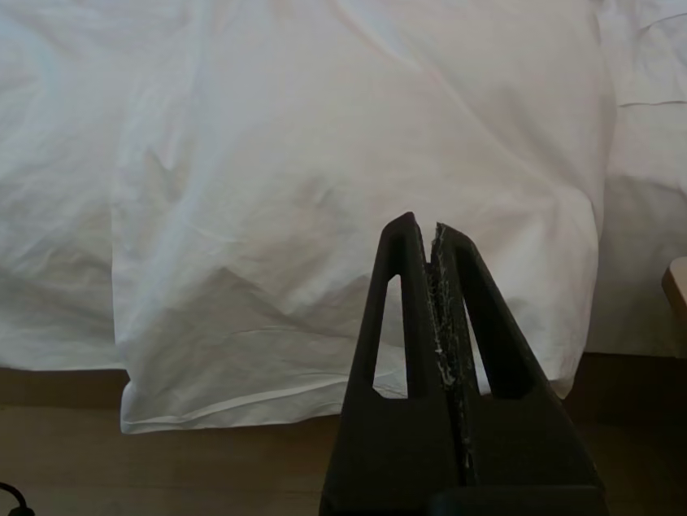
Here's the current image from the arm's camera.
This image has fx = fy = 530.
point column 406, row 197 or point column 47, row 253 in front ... Point column 406, row 197.
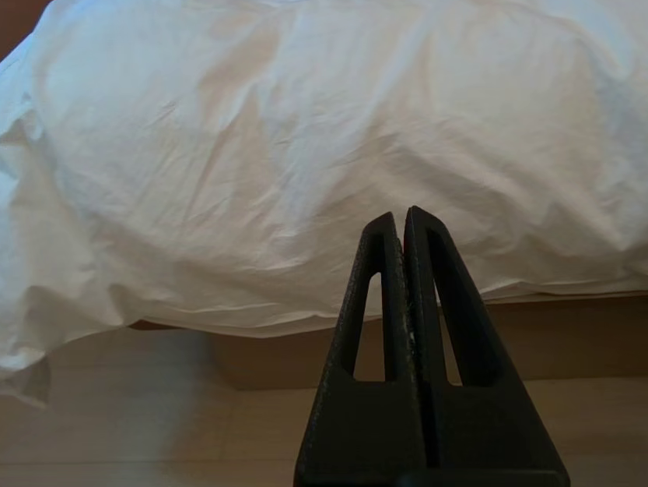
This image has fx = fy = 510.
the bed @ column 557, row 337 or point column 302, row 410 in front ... The bed @ column 557, row 337.
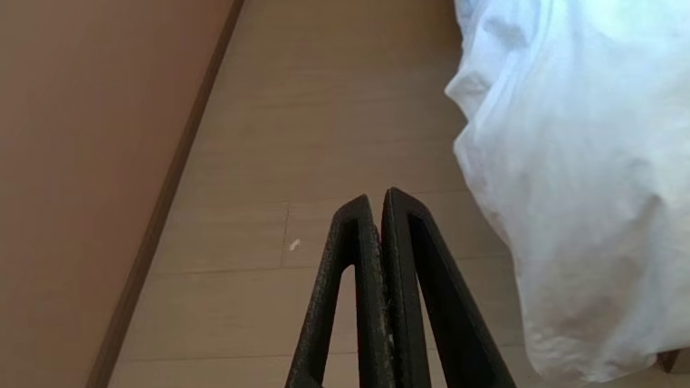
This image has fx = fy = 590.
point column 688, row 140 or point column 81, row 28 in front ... Point column 688, row 140.
